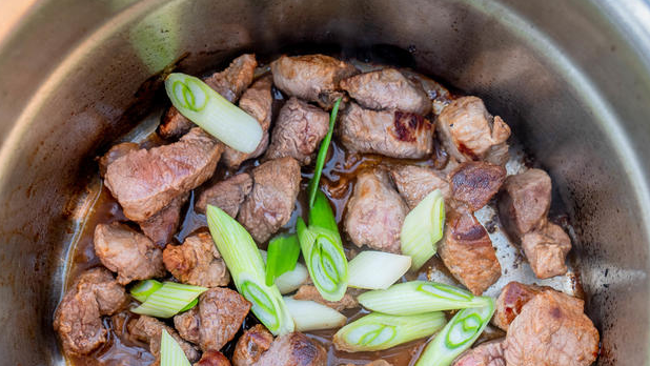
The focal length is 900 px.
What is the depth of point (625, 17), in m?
0.219
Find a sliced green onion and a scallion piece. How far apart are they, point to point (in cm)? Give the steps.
Sliced green onion: pixel (247, 270), depth ≈ 27.8 cm
Scallion piece: pixel (385, 331), depth ≈ 28.2 cm
Difference in the image plane ≈ 4.7 cm
Depth difference = 28.2 - 27.8 = 0.4 cm
Straight-line distance = sqrt(difference in the image plane^2 + depth difference^2) = sqrt(4.7^2 + 0.4^2) = 4.7 cm
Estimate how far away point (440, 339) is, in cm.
28.2
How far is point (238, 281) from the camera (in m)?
0.282
